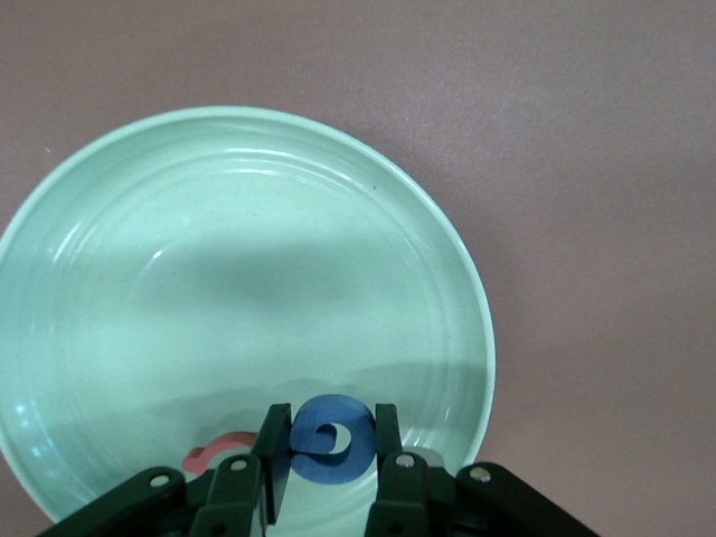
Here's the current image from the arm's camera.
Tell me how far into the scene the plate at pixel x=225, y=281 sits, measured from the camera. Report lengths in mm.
182 mm or so.
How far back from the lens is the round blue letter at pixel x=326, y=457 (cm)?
I'd estimate 15.3 cm.
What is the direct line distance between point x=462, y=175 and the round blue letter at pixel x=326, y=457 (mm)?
Best guess: 122 mm.
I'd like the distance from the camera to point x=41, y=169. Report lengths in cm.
17.8 cm.
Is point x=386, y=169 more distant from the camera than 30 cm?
No
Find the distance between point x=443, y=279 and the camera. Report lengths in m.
About 0.170 m from the camera.
